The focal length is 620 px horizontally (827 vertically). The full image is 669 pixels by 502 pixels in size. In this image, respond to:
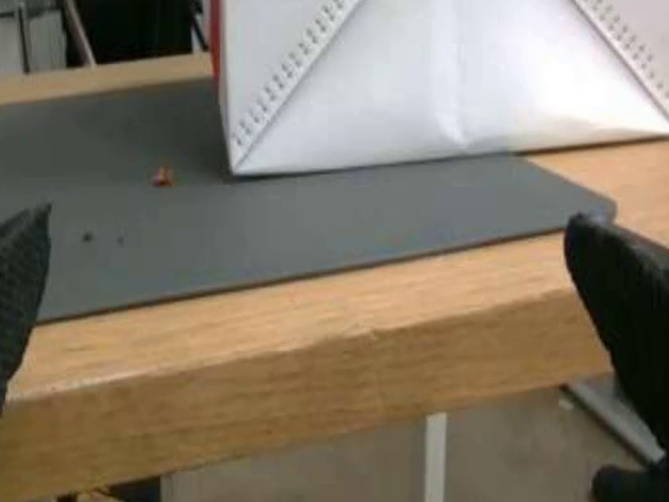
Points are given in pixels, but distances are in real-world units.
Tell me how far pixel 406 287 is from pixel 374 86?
0.106 meters

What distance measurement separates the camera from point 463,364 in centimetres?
16.8

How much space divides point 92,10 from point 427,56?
2703 mm

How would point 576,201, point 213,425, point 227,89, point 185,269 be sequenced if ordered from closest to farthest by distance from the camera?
point 213,425
point 185,269
point 576,201
point 227,89

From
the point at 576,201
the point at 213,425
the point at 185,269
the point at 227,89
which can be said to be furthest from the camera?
the point at 227,89

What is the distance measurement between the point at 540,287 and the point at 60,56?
8.734ft

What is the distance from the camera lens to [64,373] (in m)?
0.145

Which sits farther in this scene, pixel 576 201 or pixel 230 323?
pixel 576 201

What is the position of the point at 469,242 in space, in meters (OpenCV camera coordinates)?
(0.041, -0.002, 0.200)

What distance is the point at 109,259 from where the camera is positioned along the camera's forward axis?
199 millimetres

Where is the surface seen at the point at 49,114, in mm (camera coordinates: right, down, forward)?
(-214, -76, 440)

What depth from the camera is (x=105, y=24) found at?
2.643 meters

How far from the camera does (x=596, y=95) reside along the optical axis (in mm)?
280

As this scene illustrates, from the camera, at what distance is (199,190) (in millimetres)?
260

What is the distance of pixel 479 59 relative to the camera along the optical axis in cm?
27.1

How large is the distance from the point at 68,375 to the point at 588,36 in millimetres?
233

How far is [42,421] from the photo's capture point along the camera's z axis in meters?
0.140

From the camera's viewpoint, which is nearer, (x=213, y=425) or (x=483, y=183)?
(x=213, y=425)

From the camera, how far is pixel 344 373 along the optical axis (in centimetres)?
15.9

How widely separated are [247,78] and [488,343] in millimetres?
133

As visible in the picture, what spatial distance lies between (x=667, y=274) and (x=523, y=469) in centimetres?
150.4

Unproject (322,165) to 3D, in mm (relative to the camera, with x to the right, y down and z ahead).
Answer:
(-6, -27, 268)
